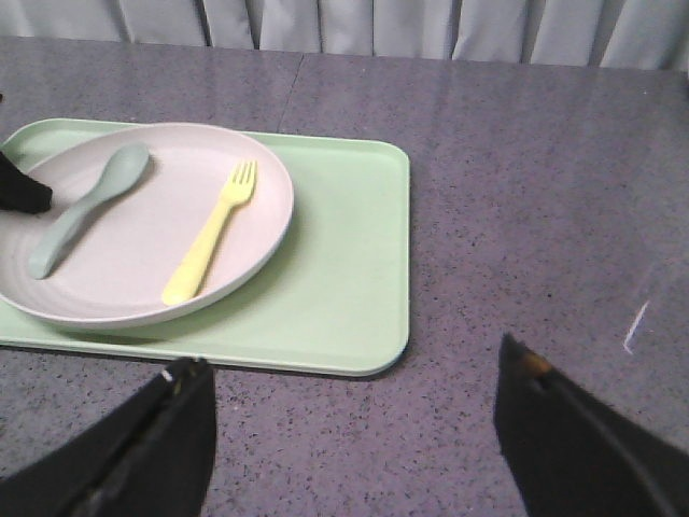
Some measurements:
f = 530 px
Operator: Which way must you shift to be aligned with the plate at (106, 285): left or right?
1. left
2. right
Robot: 1.
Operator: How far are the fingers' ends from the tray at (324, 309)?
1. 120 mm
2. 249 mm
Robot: 2.
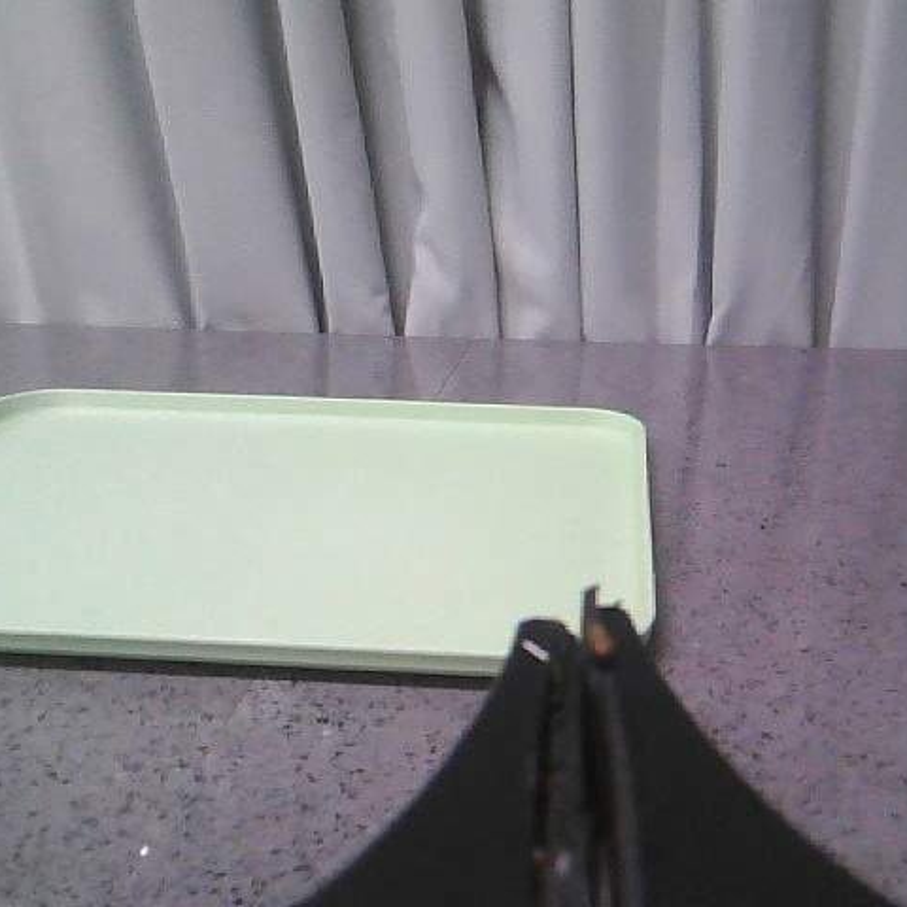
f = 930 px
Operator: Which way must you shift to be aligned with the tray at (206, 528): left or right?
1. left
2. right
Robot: 1.
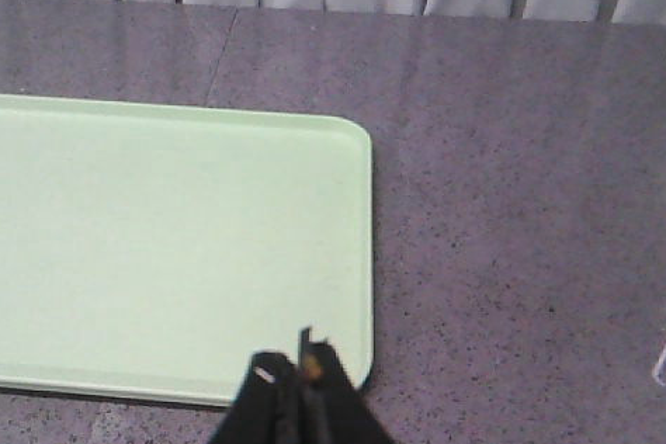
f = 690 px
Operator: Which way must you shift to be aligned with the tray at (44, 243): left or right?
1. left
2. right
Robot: 1.
